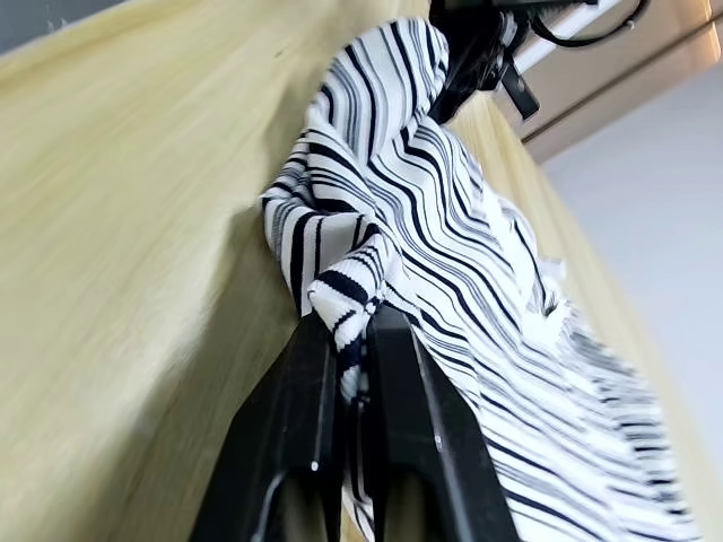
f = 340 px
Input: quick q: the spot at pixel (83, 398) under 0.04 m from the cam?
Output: No
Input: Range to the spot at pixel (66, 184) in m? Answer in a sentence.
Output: The distance from the camera to the spot at pixel (66, 184) is 0.087 m.
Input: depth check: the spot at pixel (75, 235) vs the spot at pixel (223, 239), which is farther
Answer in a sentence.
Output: Of the spot at pixel (75, 235) and the spot at pixel (223, 239), the one with the larger depth is the spot at pixel (223, 239).
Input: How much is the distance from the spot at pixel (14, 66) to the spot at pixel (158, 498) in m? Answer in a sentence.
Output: A string stretched from the spot at pixel (14, 66) to the spot at pixel (158, 498) would measure 0.117 m.
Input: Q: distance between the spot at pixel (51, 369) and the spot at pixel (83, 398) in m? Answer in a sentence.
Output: A straight line from the spot at pixel (51, 369) to the spot at pixel (83, 398) would be 0.008 m long.
